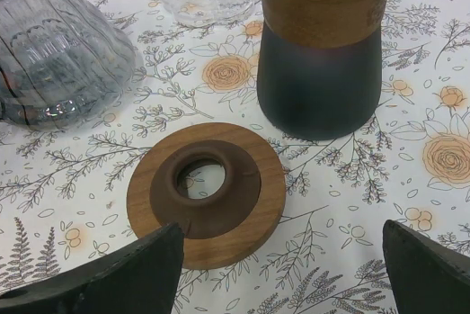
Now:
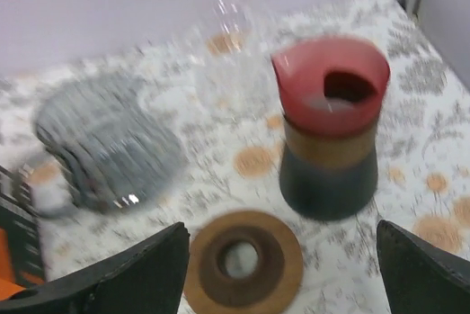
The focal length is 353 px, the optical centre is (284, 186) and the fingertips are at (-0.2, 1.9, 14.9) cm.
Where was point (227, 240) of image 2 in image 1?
[188, 156]
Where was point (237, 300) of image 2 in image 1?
[199, 231]
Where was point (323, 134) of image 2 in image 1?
out of view
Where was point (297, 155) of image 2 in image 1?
[279, 32]
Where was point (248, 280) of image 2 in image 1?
[213, 203]
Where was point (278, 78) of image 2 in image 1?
out of view
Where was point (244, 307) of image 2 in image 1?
[208, 239]
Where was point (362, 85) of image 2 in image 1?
out of view
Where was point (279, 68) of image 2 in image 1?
out of view
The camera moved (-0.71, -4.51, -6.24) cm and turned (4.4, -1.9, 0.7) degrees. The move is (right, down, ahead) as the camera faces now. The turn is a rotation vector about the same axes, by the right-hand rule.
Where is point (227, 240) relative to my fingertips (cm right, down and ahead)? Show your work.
Same point in image 1: (188, 156)
Lens distortion: small
Corrected for the turn = (188, 156) rotated by (-4.4, 1.9, -0.7) degrees = (201, 184)
Parallax in y = 184 - 240 = -56 px
Pixels from centre = 184 - 186 = -2 px
Depth = (focal length · move down - pixels from centre · move ahead) / parallax = (353 · (-4.51) - (-2) · (-6.24)) / (-56) = (-1592.03 - 12.48) / (-56) = -1604.51 / (-56) = 28.7 cm
Right of the camera = (x - centre x) · depth / focal length = (227 - 284) · 28.7 / 353 = -4.6 cm
Down from the camera = (y - centre y) · depth / focal length = (240 - 186) · 28.7 / 353 = 4.4 cm
From the fingertips = (right, down, depth) - fingertips = (-4.6, 4.4, 28.7) - (-0.2, 1.9, 14.9) = (-4.4, 2.5, 13.8) cm
If I closed now, would that point be between the fingertips? no
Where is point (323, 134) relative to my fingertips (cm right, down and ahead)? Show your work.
Same point in image 1: out of view, so can't triangulate
Depth ≈ 22.5 cm
Right of the camera = (x - centre x) · depth / focal length = (323 - 284) · 22.5 / 353 = 2.5 cm
Down from the camera = (y - centre y) · depth / focal length = (134 - 186) · 22.5 / 353 = -3.3 cm
From the fingertips = (right, down, depth) - fingertips = (2.5, -3.3, 22.5) - (-0.2, 1.9, 14.9) = (2.7, -5.2, 7.6) cm
If I closed now, would that point be between the fingertips? no
